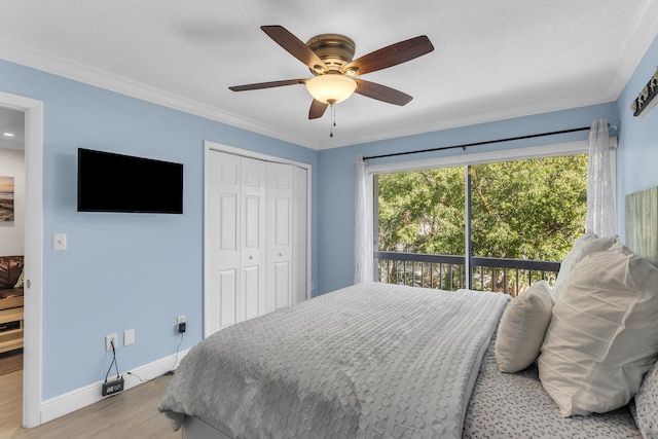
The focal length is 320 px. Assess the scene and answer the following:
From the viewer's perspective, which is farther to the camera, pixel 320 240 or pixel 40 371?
pixel 320 240

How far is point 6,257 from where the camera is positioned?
12.5 ft

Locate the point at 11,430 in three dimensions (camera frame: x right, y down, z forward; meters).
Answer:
(-2.09, 1.39, 2.13)

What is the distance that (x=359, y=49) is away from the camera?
212cm

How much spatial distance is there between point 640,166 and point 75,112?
3.98 m

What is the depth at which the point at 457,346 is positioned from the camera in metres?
1.48

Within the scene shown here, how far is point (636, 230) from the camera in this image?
186cm

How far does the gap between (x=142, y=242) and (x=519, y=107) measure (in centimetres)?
374

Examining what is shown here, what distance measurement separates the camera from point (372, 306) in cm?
224

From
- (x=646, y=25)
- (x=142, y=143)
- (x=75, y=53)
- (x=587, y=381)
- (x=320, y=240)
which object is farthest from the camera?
(x=320, y=240)

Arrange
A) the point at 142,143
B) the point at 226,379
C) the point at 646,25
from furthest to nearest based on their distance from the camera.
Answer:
the point at 142,143
the point at 646,25
the point at 226,379

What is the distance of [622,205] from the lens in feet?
8.50

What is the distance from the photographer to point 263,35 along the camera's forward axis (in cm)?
197

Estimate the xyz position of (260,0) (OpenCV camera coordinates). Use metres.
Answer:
(-0.35, -1.13, 1.67)

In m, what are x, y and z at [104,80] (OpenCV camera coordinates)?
(-1.74, -1.08, 2.51)

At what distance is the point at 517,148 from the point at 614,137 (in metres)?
0.73

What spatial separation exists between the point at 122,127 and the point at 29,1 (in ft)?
3.45

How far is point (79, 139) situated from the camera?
7.92 ft

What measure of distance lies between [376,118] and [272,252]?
202 centimetres

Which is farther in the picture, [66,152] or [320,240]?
[320,240]

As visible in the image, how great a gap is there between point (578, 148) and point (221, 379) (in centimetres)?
344

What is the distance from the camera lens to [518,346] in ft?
4.15
